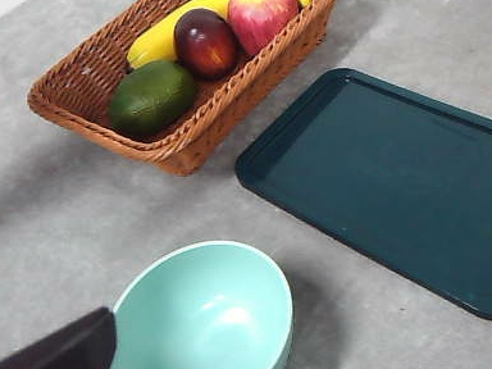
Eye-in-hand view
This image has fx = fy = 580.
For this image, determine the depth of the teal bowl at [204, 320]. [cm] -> 40.9 cm
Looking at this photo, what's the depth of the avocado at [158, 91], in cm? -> 51.8 cm
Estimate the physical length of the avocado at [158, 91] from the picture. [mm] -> 85 mm
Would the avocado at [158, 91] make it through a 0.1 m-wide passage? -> yes
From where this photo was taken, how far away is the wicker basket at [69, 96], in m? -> 0.553 m
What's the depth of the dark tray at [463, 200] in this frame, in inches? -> 17.4 in
